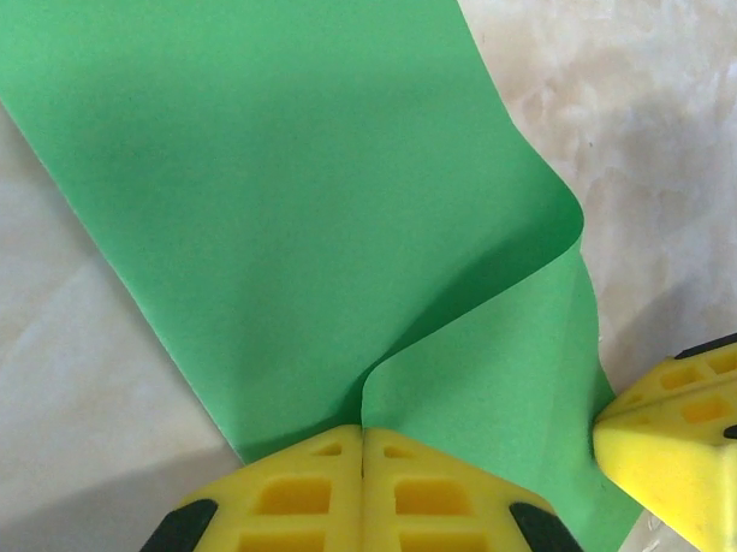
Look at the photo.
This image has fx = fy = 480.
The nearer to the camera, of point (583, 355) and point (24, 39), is point (24, 39).
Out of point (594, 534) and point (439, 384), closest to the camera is point (439, 384).
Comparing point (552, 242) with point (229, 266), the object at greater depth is point (552, 242).
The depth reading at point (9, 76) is 6.6 cm.
